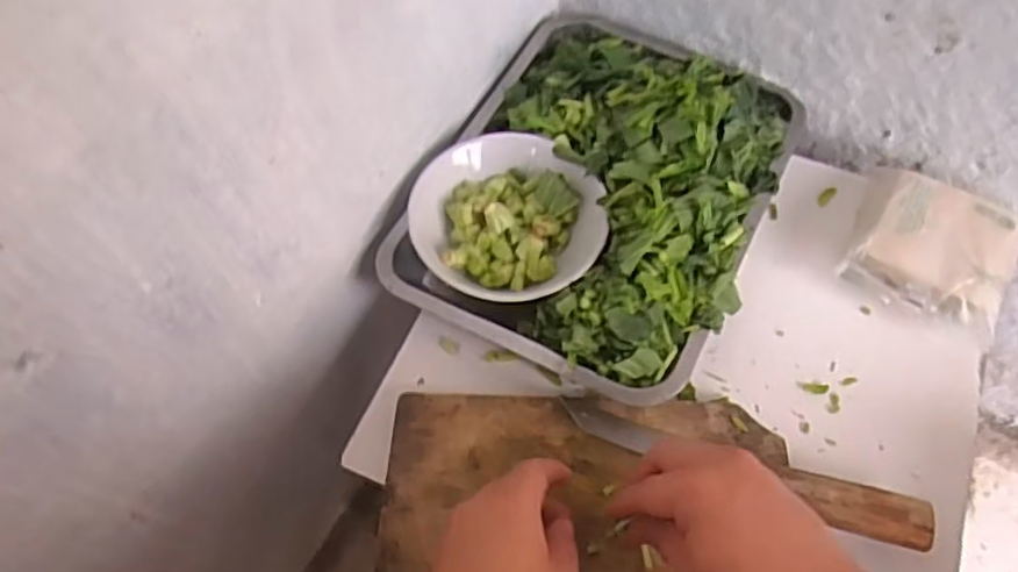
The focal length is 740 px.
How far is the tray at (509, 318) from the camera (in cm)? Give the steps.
Opposite edges: (665, 40), (513, 354)
Real span ~ 28.3 cm
Span in the image = sqrt((665 - 513)**2 + (354 - 40)**2) = 349 px
Distance = focal length * real span / span in the image = 740 * 28.3 / 349 = 60.0 cm
